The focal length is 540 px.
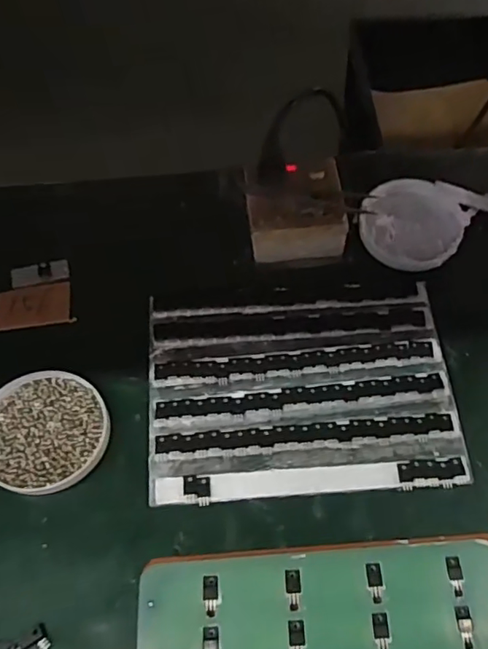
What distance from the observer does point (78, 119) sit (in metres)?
1.876

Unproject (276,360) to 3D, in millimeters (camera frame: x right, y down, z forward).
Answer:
(28, 32, 454)

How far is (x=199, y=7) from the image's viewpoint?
2.160 metres

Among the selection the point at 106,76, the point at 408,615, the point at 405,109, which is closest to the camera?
the point at 408,615

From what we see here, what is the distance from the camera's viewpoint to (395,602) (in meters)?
0.327

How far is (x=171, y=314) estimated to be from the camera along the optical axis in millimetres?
488

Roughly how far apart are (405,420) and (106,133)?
6.225ft

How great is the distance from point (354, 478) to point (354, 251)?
0.222 metres

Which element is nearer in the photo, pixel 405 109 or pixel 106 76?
pixel 405 109

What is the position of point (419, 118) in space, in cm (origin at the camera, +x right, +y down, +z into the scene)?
(43.6, -50.2, 136.8)

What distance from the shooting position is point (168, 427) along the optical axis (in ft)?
1.408

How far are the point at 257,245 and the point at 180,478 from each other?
22.6 centimetres

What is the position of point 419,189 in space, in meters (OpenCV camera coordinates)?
(0.176, -0.133, 0.545)

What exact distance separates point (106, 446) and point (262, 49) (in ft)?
6.502

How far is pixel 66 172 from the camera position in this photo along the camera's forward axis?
6.091 ft

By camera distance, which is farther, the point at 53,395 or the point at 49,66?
the point at 49,66

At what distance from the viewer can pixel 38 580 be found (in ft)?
1.246

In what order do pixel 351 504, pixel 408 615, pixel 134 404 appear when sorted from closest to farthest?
pixel 408 615 < pixel 351 504 < pixel 134 404

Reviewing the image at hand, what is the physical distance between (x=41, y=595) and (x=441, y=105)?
1349mm

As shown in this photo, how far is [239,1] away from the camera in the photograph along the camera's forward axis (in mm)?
2164

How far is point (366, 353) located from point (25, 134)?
5.371 ft

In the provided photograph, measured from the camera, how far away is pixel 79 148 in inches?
73.92

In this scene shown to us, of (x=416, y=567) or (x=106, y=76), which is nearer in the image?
(x=416, y=567)
